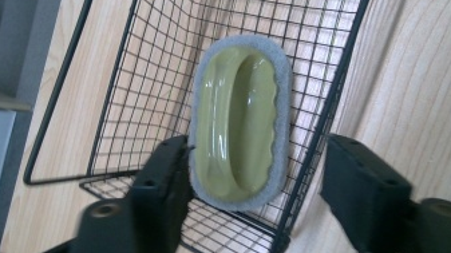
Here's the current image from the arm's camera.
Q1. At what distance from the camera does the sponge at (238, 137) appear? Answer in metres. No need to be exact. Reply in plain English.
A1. 0.20 metres or so.

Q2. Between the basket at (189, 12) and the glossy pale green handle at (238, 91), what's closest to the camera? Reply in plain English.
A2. The glossy pale green handle.

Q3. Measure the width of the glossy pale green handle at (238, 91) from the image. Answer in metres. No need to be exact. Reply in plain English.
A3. Around 0.05 metres across.

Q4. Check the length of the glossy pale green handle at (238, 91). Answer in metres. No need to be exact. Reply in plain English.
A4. I'd guess 0.11 metres.

